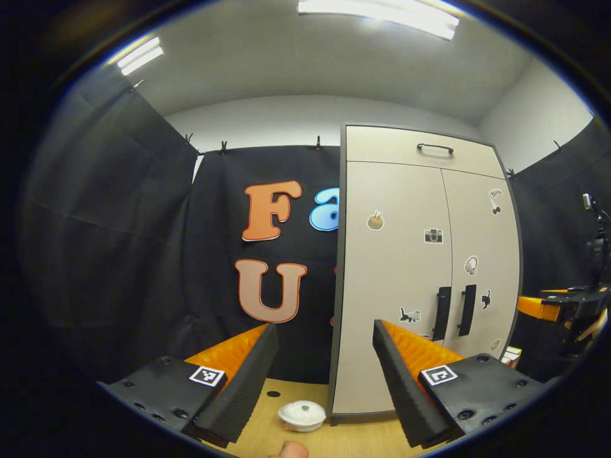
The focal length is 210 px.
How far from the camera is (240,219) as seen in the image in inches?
37.86

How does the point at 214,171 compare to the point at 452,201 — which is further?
the point at 214,171

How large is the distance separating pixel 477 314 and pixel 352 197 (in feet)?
1.560

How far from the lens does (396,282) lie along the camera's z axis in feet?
1.315

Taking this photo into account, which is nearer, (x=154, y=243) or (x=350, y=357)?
(x=350, y=357)

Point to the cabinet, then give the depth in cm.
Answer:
(420,267), 39.8 cm

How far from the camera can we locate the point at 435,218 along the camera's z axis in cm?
41.8

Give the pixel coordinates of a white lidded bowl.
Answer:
(301, 415)

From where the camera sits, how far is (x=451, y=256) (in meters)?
0.388

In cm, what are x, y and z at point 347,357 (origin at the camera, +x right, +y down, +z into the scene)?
(8.9, 33.8, 37.5)

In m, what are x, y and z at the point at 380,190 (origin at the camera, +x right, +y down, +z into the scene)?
(0.180, -0.106, 0.457)

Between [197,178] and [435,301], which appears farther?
[197,178]

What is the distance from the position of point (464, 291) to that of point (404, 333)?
0.385m

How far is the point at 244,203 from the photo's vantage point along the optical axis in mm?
977

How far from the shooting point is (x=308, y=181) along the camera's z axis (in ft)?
3.190

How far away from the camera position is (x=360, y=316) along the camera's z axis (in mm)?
397

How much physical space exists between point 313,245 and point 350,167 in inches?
19.27

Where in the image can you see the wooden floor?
[355, 438]

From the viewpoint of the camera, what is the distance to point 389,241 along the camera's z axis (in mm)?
425

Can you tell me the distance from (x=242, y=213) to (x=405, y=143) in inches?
31.05
